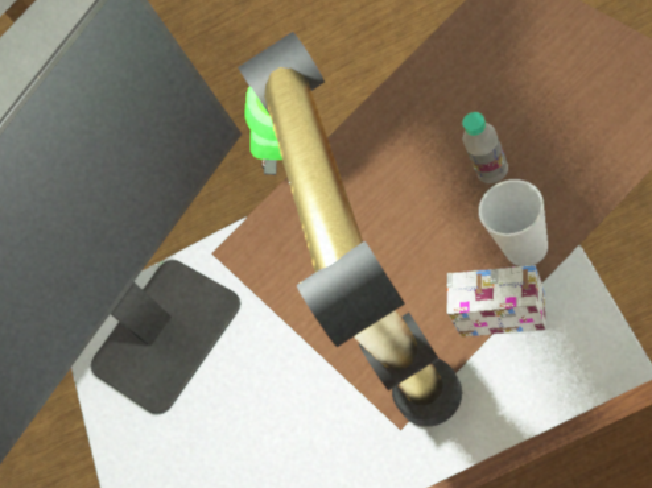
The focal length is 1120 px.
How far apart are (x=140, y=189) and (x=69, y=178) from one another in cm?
13.4

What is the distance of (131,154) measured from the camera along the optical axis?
1482mm

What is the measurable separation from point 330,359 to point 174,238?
1411mm

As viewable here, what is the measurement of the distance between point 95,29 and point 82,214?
0.247 meters

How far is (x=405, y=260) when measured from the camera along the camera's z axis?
1625mm

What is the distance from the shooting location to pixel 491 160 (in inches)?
62.58

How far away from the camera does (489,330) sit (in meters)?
1.514

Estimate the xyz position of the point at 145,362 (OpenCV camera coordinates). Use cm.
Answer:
(-27.2, 17.8, 168.0)

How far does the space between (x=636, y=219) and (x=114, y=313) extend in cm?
137.0

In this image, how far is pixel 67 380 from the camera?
2.827m

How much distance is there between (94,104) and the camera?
54.91 inches

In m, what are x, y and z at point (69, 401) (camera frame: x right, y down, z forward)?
(-0.645, 0.396, 2.794)

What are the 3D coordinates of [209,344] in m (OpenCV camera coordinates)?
(-0.174, 0.150, 1.657)

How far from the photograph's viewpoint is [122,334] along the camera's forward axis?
1.719 m

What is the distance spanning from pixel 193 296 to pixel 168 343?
8.3 centimetres

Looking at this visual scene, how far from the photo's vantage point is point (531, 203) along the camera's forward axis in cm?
152.0

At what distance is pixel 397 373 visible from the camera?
1.357 metres
